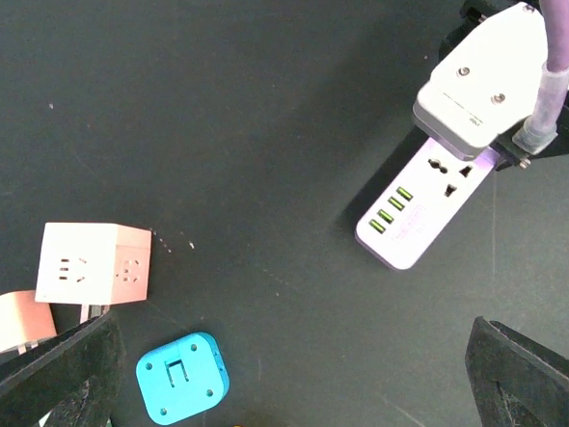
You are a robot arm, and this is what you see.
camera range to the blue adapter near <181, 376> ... 295 mm
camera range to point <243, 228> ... 321 mm
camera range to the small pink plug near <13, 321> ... 298 mm
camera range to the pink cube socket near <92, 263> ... 274 mm
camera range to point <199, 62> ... 351 mm
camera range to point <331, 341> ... 297 mm
